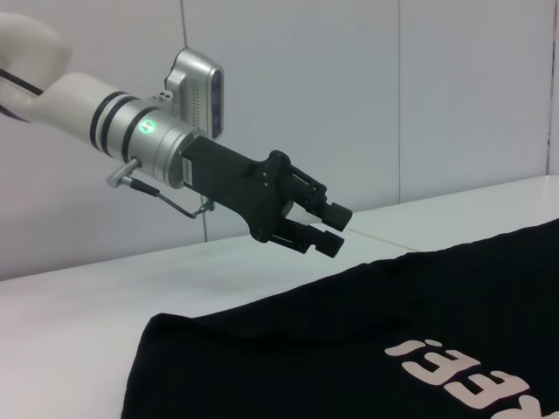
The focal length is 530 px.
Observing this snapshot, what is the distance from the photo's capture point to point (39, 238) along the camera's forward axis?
73.3 centimetres

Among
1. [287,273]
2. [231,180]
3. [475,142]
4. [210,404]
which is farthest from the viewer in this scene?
[475,142]

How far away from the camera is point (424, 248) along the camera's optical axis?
724 millimetres

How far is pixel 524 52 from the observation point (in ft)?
3.576

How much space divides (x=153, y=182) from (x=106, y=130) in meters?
0.300

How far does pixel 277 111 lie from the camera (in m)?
0.861

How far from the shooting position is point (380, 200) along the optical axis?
1002 mm

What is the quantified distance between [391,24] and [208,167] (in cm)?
57.6

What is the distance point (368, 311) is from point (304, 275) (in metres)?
0.153

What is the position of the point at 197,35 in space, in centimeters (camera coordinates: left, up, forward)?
(12.7, 25.5, 77.4)

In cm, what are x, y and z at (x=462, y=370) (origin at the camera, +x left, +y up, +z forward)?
(-13.3, -12.0, 40.2)

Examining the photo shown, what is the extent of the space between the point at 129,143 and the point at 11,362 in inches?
8.74

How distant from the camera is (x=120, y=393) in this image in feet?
1.366

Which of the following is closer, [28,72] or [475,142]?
[28,72]

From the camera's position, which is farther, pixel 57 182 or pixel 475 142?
pixel 475 142

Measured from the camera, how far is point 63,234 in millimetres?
745

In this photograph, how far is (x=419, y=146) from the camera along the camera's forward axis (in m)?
1.018

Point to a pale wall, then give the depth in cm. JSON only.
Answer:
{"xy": [349, 86], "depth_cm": 91.5}
